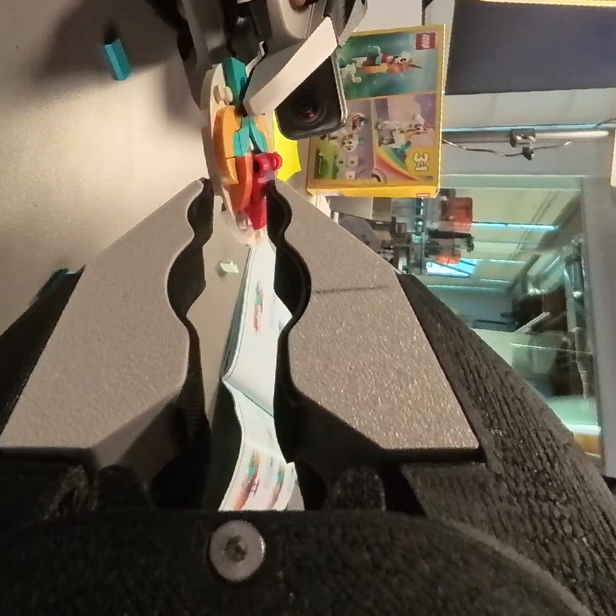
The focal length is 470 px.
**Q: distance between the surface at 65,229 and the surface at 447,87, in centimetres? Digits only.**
247.9

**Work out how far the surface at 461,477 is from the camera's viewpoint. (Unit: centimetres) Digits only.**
6.9

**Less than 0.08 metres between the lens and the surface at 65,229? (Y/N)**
N

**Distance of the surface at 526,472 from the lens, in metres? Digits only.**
0.071

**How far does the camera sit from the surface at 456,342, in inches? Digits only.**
3.4

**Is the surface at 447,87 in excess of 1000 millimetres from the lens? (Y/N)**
Y

